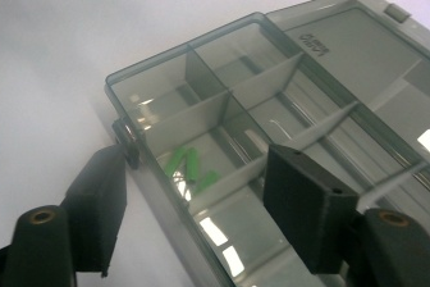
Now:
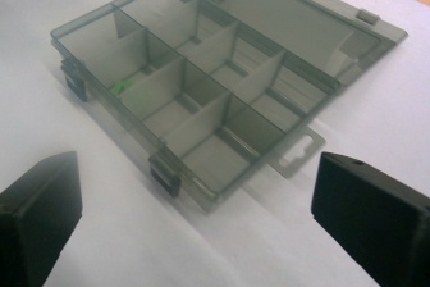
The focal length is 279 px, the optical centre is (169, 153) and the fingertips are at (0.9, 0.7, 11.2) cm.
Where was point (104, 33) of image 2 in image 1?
[169, 75]
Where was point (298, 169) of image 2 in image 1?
out of view
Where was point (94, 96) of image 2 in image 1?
[146, 163]
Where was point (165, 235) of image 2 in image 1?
out of view
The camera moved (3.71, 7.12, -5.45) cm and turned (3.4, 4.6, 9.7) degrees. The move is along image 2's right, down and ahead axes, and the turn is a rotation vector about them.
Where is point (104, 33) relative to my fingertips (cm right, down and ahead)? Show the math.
In image 1: (169, 75)
Lens distortion: small
With the camera's turn undone = (169, 75) rotated by (-3.4, -4.6, -9.7) degrees = (135, 95)
Disparity in y = 95 − 33 = 62 px
Pixels from centre = 95 − 153 = -58 px
Depth = (focal length × move down − pixels from centre × move ahead) ÷ disparity = (279 × 7.12 − (-58) × (-5.45)) ÷ 62 = (1986.48 − 316.1) ÷ 62 = 1670.38 ÷ 62 = 26.9 cm
Right of the camera = (x − centre x) × depth ÷ focal length = (104 − 169) × 26.9 ÷ 279 = -6.3 cm
Down from the camera = (y − centre y) × depth ÷ focal length = (33 − 153) × 26.9 ÷ 279 = -11.6 cm
Offset = (right, down, depth) − fingertips = (-6.3, -11.6, 26.9) − (0.9, 0.7, 11.2) = (-7.2, -12.3, 15.7) cm
Is that point where the fingertips would close? no
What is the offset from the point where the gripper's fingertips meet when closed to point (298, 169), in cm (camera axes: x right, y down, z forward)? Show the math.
In image 1: out of view, so can't triangulate
Depth by eye ≈ 20.9 cm
Right of the camera = (x − centre x) × depth ÷ focal length = (298 − 169) × 20.9 ÷ 279 = 9.7 cm
Down from the camera = (y − centre y) × depth ÷ focal length = (169 − 153) × 20.9 ÷ 279 = 1.2 cm
Offset = (right, down, depth) − fingertips = (9.7, 1.2, 20.9) − (0.9, 0.7, 11.2) = (8.8, 0.5, 9.7) cm
Is that point where the fingertips would close? no
